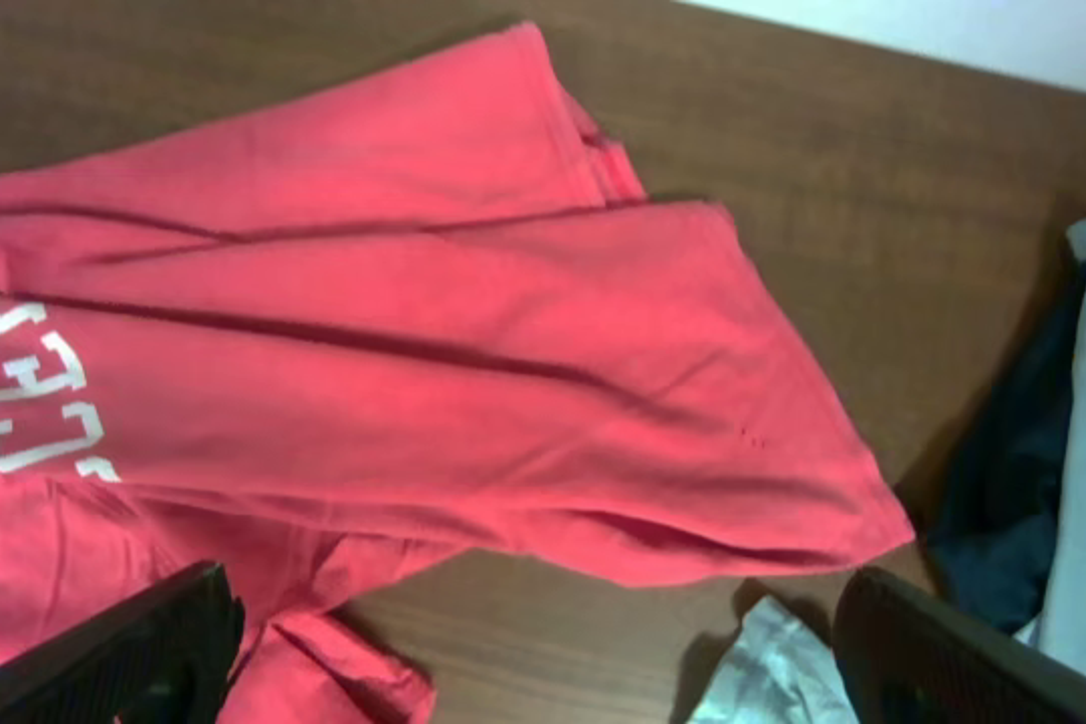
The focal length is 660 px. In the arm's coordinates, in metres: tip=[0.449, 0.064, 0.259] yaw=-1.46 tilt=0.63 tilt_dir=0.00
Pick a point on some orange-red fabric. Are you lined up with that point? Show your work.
Orange-red fabric: pixel (324, 342)
Where the gripper would land, going straight down: (497, 520)
Gap right in the image: about -0.099 m
Gap up in the image: about 0.096 m
Image right, in the arm's axes = (cos(yaw), sin(yaw)) = (cos(-1.46), sin(-1.46)) = (0.111, -0.994)
Image up, in the arm's axes = (-sin(yaw), cos(yaw)) = (0.994, 0.111)
Move = gap right * image right + gap up * image up = -0.099 * (0.111, -0.994) + 0.096 * (0.994, 0.111) = (0.084, 0.109) m
Goal = tip + move = (0.449, 0.064) + (0.084, 0.109) = (0.533, 0.173) m
Length of the move = sqrt(0.084^2 + 0.109^2) = 0.138 m
Lined up (within 0.02 m)? 0.138 >= 0.02, so no
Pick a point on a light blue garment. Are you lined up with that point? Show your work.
Light blue garment: pixel (775, 684)
Where the gripper would land, going straight down: (497, 520)
Gap right in the image: about 0.143 m
Gap up in the image: about -0.080 m
Image right, in the arm's axes = (cos(yaw), sin(yaw)) = (cos(-1.46), sin(-1.46)) = (0.111, -0.994)
Image up, in the arm's axes = (-sin(yaw), cos(yaw)) = (0.994, 0.111)
Move = gap right * image right + gap up * image up = 0.143 * (0.111, -0.994) + (-0.080) * (0.994, 0.111) = (-0.064, -0.151) m
Goal = tip + move = (0.449, 0.064) + (-0.064, -0.151) = (0.385, -0.087) m
Length of the move = sqrt((-0.064)^2 + (-0.151)^2) = 0.164 m
Lined up (within 0.02 m)? 0.164 >= 0.02, so no
